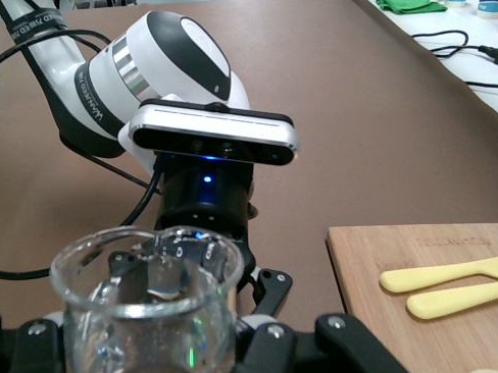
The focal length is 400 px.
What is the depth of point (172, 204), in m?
0.264
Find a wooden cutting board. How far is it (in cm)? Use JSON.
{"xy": [443, 348], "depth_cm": 30.7}
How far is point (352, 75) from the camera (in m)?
0.760
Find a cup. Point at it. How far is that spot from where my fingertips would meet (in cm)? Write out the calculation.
Where the fingertips would meet: at (167, 294), depth ≈ 16.4 cm
Cup: at (148, 296), depth ≈ 13.6 cm
Forward = object depth − fingertip depth = 13.6 − 16.4 = -2.8 cm
Right of the fingertips ≈ -0.5 cm
Down from the fingertips ≈ -1.0 cm
Total distance = √(forward² + right² + down²) = √((-2.8)² + (-0.5)² + (-1.0)²) = 3.0 cm
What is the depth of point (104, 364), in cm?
9.4
